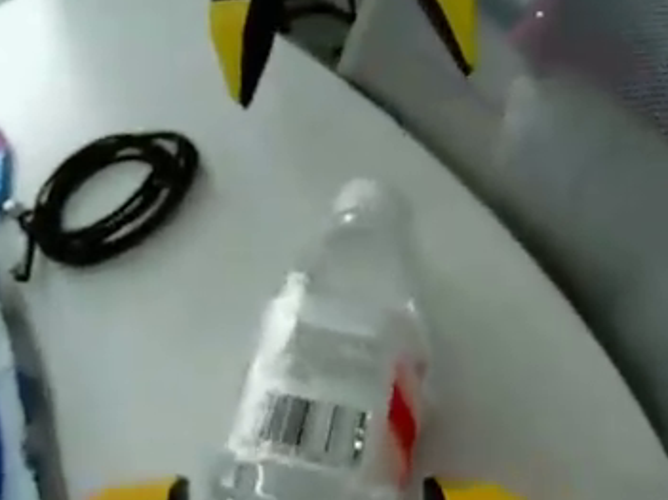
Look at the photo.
The actual distance between the white table at pixel [516, 379] and the spot at [130, 143] is close to 25.3 cm.
Along the camera's viewing axis, the white table at pixel [516, 379] is 15.2 cm out.
By my estimate, the bottle at pixel [316, 443] is 8.9 cm from the camera.
